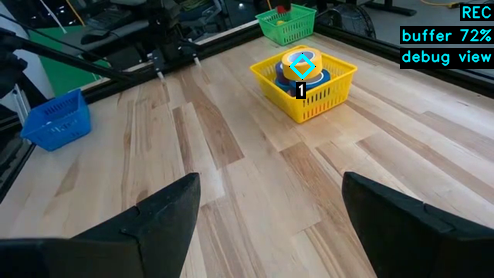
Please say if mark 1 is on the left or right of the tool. right
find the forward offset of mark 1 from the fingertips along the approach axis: 0.279 metres
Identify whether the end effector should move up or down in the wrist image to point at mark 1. up
